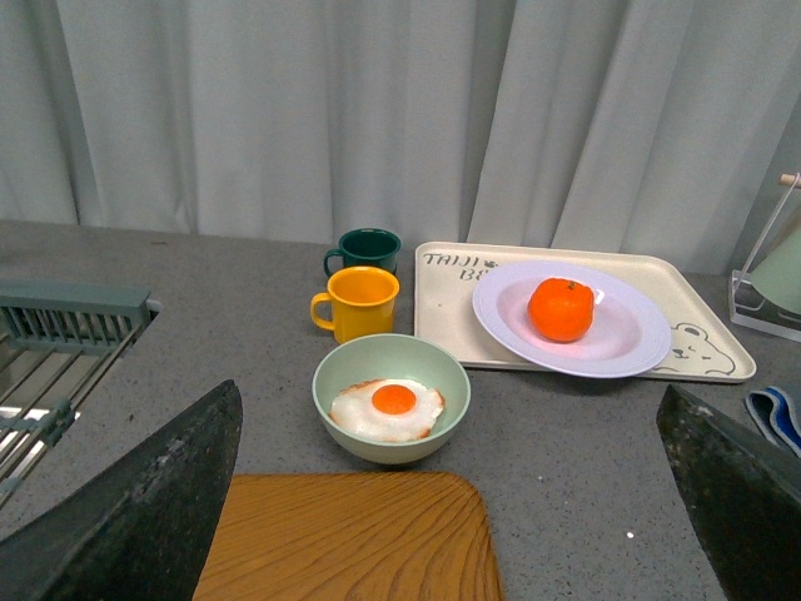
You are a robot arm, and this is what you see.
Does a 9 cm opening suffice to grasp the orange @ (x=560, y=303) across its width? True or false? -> True
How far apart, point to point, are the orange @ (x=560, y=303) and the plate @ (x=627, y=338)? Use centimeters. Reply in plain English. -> The 3D distance between the orange @ (x=560, y=303) and the plate @ (x=627, y=338) comes to 10.8 cm.
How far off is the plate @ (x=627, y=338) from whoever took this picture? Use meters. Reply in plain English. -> From the viewpoint of this photo, the plate @ (x=627, y=338) is 0.584 m away.
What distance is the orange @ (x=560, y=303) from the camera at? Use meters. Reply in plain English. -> The orange @ (x=560, y=303) sits 0.547 m from the camera.
